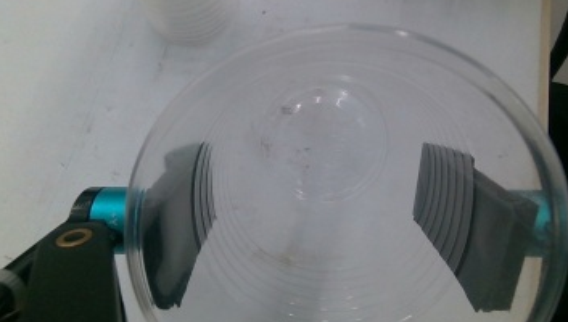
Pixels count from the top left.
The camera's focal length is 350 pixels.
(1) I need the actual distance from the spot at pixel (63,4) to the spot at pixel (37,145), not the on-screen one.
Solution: 12.2 centimeters.
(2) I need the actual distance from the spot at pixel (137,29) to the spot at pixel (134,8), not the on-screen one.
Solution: 2.1 centimeters.
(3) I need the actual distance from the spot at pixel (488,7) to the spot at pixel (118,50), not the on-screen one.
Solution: 27.8 centimeters.
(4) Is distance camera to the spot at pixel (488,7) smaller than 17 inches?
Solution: Yes.
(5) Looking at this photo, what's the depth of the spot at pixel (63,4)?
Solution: 27.6 centimeters.
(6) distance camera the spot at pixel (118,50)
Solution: 25.8 centimeters.
